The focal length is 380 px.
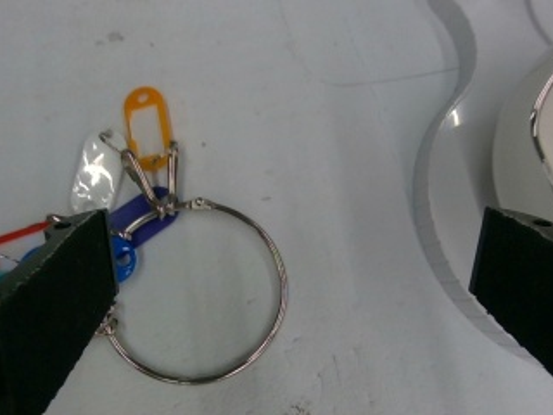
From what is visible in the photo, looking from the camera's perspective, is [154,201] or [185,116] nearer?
[154,201]

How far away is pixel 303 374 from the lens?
0.18m

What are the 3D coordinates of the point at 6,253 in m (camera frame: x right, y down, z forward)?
(-0.128, 0.022, 0.168)

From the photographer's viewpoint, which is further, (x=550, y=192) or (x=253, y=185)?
(x=253, y=185)

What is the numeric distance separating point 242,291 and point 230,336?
0.02 metres

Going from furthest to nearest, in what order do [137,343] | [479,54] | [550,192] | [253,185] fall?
[479,54] > [253,185] > [137,343] > [550,192]

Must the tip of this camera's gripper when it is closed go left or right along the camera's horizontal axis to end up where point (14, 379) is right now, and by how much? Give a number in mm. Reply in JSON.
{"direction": "left", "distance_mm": 42}

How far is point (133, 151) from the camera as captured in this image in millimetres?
192

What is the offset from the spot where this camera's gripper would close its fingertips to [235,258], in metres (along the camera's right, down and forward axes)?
(-0.022, 0.017, 0.073)

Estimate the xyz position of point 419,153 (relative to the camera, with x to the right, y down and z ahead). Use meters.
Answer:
(0.079, -0.030, 0.216)

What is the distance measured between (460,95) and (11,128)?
0.24 metres

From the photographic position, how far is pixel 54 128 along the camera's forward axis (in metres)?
0.19

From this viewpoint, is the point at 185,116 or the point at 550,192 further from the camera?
the point at 185,116

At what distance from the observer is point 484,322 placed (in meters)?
0.19

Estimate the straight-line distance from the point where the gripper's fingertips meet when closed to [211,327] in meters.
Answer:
0.09

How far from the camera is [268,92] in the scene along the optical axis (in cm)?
21.2

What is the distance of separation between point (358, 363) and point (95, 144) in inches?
6.75

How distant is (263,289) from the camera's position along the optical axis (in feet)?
0.60

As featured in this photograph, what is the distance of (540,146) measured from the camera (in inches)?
5.66

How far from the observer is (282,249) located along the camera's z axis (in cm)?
19.0

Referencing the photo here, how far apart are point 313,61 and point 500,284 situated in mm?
170

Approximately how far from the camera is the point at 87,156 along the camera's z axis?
0.19 metres

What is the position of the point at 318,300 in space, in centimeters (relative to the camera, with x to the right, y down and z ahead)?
(2.1, 4.6, 18.7)

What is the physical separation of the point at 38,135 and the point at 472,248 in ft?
0.75

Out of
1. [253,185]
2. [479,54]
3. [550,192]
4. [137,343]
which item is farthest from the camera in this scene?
[479,54]

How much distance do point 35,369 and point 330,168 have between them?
0.17 m

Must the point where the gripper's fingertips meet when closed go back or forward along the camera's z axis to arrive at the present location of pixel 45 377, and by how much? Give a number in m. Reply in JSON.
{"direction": "back", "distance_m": 0.050}
